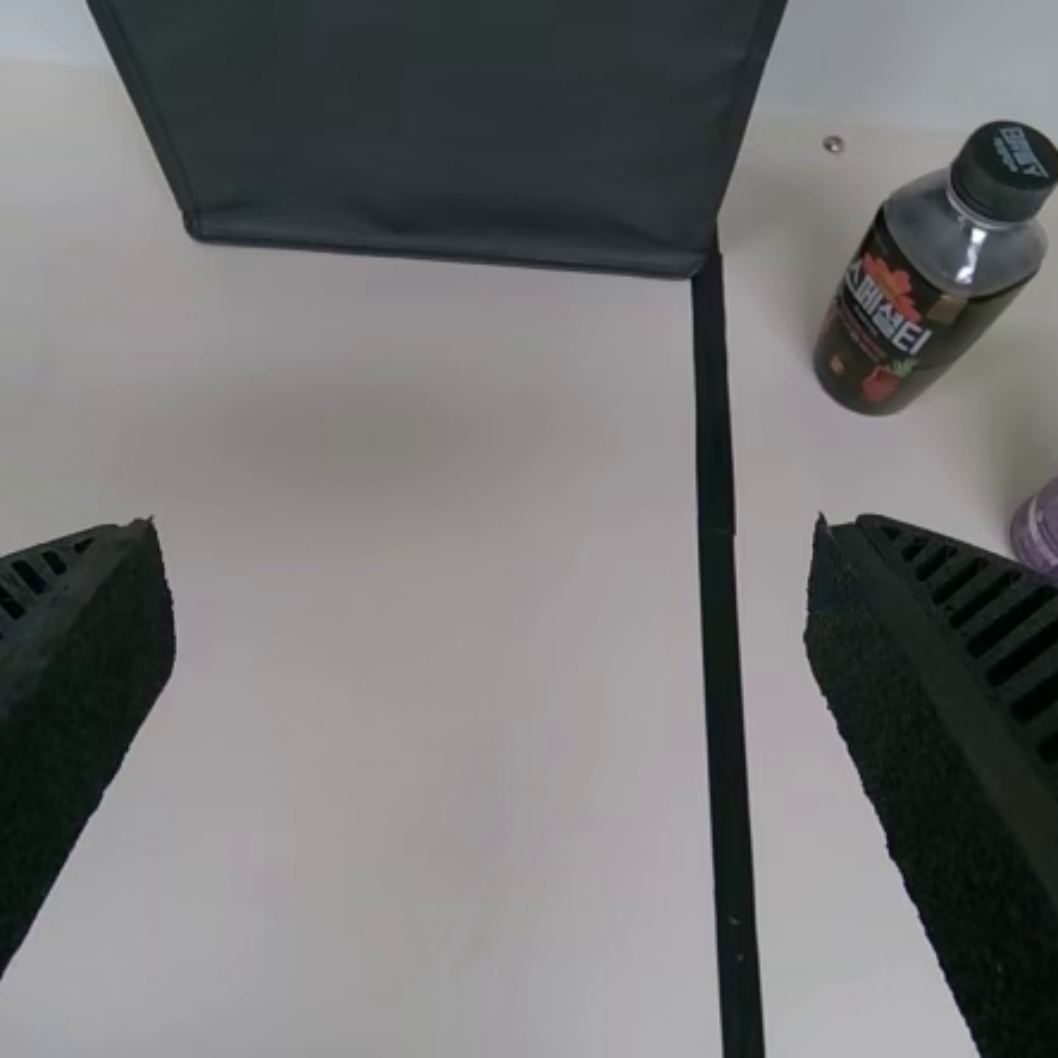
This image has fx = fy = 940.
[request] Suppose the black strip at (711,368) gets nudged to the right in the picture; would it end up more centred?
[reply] No
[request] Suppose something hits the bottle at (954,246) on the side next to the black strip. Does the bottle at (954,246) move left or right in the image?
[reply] Right
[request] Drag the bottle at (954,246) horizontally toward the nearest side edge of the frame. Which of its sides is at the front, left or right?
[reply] Right
